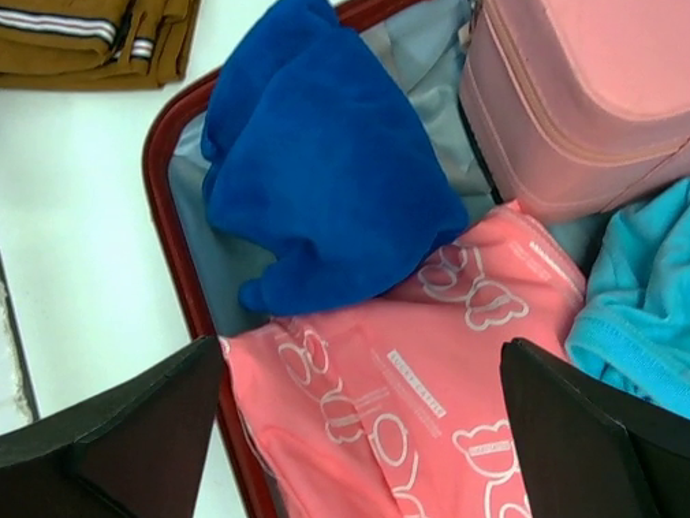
(1) From this vantage point, how far off is the surface at [510, 278], in meters? No need to be exact.
Solution: Roughly 0.29 m.
(2) From this vantage point, how far off is the surface at [586, 341], in meters? No need to be exact.
Solution: Roughly 0.25 m.
(3) From this vantage point, how far off is the surface at [601, 190], in meters? No need to be exact.
Solution: Roughly 0.28 m.
